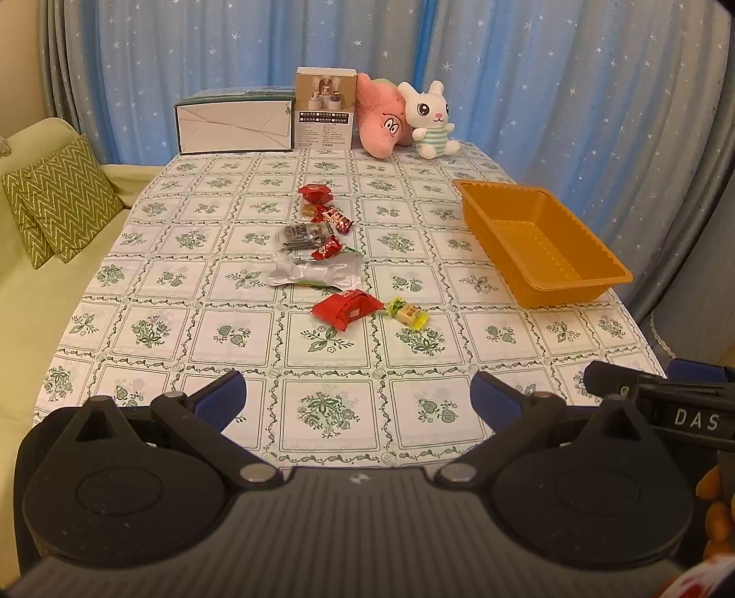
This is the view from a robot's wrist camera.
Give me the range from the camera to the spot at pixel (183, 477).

~2.1 in

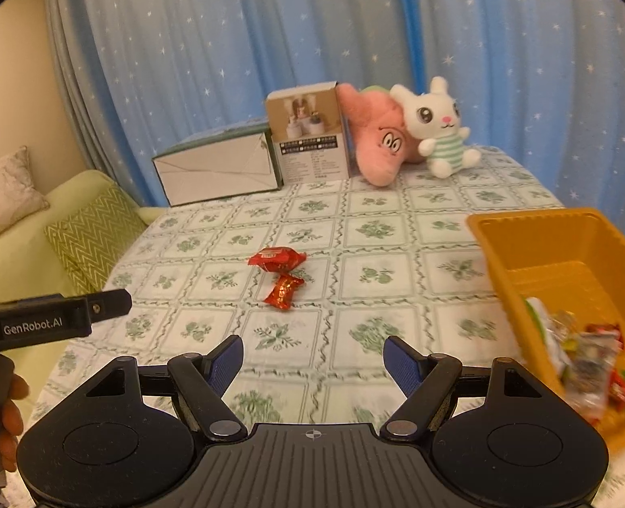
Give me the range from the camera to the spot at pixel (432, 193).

~18.8 in

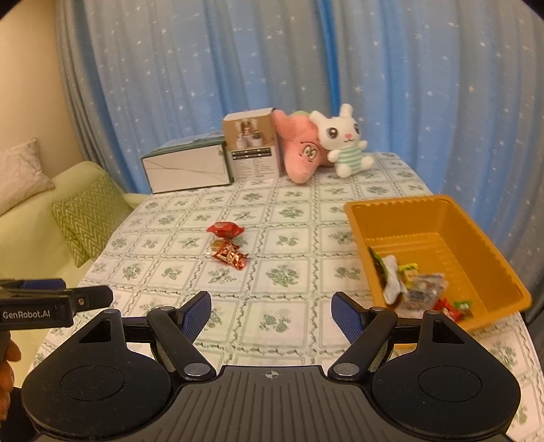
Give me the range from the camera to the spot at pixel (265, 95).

~33.6 in

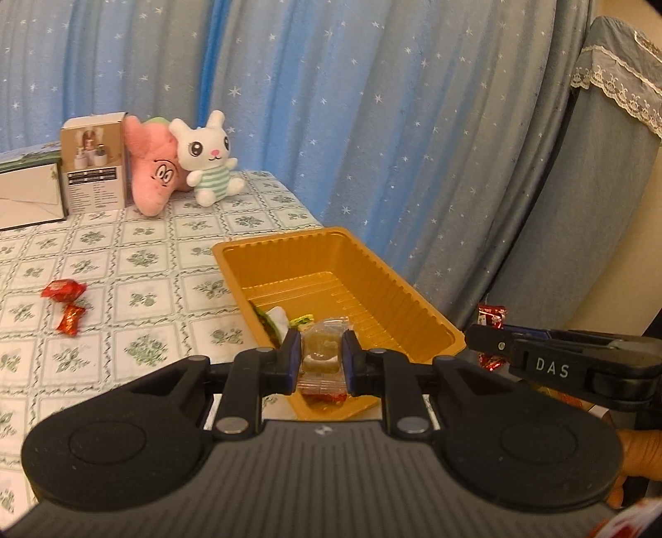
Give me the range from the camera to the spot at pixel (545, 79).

~30.4 in

